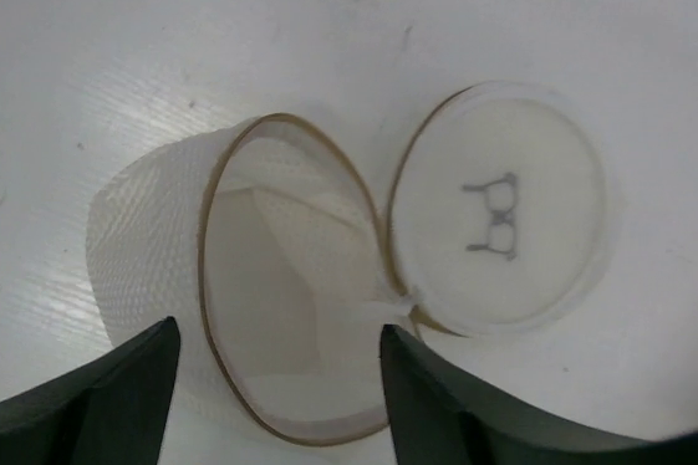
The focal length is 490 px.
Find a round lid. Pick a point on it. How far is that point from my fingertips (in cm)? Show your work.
Where the fingertips would meet: pixel (278, 332), depth ≈ 14.9 cm
Round lid: pixel (500, 203), depth ≈ 31.4 cm
Forward = object depth - fingertip depth = 31.4 - 14.9 = 16.5 cm
Right of the fingertips ≈ 13.7 cm
Down from the fingertips ≈ -6.4 cm
Total distance = sqrt(forward^2 + right^2 + down^2) = sqrt(16.5^2 + 13.7^2 + (-6.4)^2) = 22.4 cm
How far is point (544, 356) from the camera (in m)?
0.338
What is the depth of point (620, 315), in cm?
34.2
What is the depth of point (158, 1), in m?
0.265
